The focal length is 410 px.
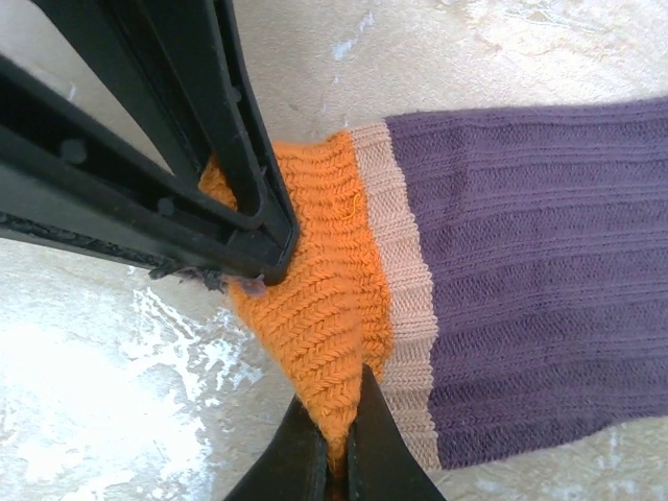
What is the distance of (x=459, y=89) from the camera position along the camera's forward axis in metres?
0.121

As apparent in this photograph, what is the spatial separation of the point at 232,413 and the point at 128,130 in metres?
0.080

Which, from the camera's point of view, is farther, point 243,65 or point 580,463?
point 580,463

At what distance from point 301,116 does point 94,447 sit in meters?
0.100

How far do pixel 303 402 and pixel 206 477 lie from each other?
48 millimetres

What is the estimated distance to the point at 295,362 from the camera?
0.073 metres

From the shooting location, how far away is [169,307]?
10.5 cm

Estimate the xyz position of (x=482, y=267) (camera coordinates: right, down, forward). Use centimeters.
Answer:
(4.0, 0.5, 10.9)

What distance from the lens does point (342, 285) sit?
8.8 cm

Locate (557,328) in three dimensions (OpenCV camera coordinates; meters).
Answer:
(0.060, 0.021, 0.108)

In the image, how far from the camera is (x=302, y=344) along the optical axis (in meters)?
0.075

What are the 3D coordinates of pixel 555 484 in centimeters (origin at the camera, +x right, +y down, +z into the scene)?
(5.7, 6.0, 10.3)

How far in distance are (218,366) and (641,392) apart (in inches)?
4.34

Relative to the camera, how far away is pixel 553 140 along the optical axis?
0.120 m

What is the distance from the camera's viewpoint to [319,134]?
0.116 m

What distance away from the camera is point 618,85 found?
0.124 m

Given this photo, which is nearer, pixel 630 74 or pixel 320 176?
pixel 320 176

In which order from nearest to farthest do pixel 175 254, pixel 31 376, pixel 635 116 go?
1. pixel 175 254
2. pixel 31 376
3. pixel 635 116

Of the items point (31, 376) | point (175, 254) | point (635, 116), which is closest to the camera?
point (175, 254)

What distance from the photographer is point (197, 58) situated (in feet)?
0.212

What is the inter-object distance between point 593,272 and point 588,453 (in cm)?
4.7

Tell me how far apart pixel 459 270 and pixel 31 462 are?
0.376ft

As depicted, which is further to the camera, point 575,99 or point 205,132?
point 575,99
